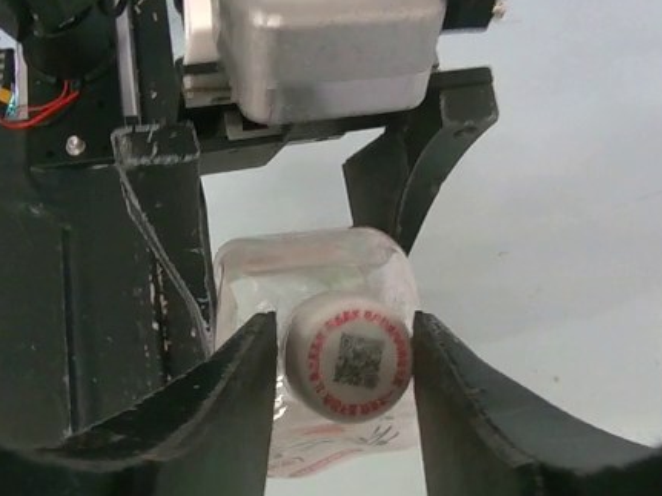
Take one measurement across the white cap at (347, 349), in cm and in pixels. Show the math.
True size: about 3.0 cm
Edges: (347, 294), (347, 421)
Apparent size = 421 - 294 = 127 px
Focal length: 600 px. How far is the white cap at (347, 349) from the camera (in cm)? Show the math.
Distance = focal length * true size / apparent size = 600 * 3.0 / 127 = 14.2 cm
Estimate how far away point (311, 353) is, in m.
0.137
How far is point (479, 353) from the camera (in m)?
0.444
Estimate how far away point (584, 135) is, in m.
0.526
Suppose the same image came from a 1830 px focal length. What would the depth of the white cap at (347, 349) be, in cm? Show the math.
Distance = focal length * true size / apparent size = 1830 * 3.0 / 127 = 43.2 cm
